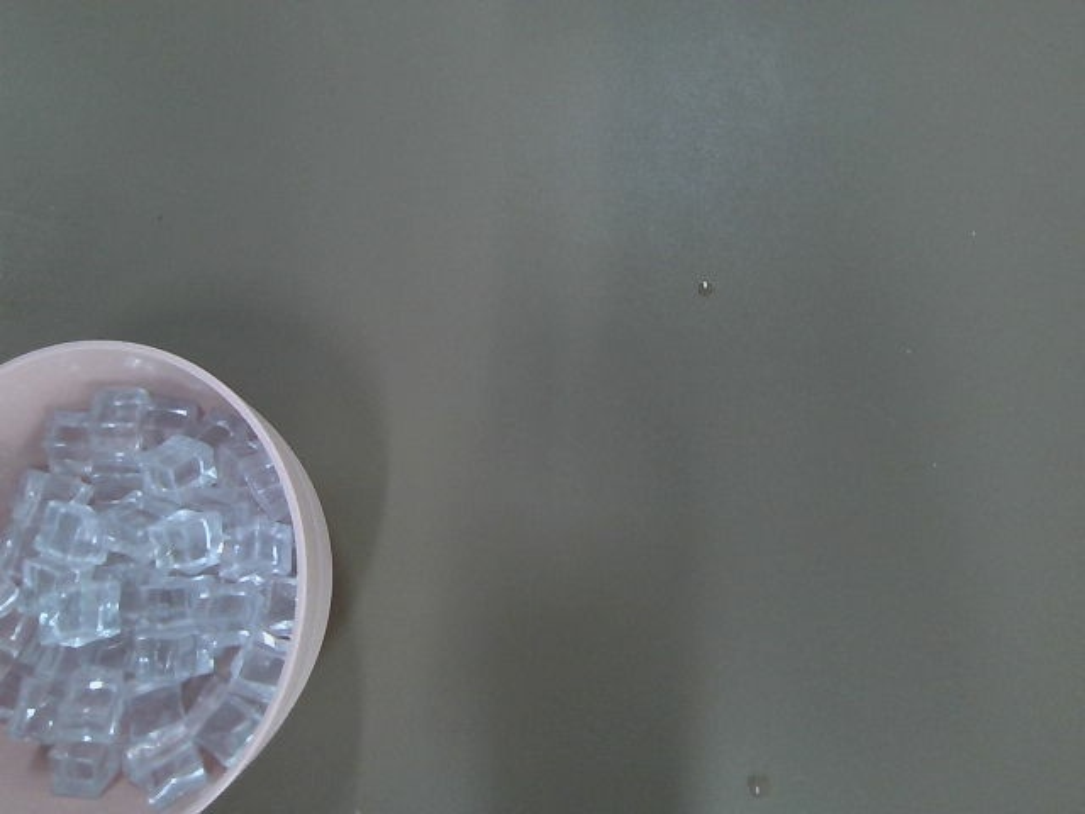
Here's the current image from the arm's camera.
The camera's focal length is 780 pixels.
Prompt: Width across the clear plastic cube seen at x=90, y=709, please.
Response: roughly 27 millimeters

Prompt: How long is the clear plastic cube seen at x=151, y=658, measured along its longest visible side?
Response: roughly 35 millimeters

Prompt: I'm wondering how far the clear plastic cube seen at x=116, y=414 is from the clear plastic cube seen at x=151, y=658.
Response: roughly 110 millimeters

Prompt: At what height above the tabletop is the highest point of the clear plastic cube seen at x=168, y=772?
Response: roughly 65 millimeters

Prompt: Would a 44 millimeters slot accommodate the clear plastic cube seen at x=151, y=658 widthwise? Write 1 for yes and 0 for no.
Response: 1

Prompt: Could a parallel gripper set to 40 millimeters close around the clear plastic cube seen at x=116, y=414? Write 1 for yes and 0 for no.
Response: 1

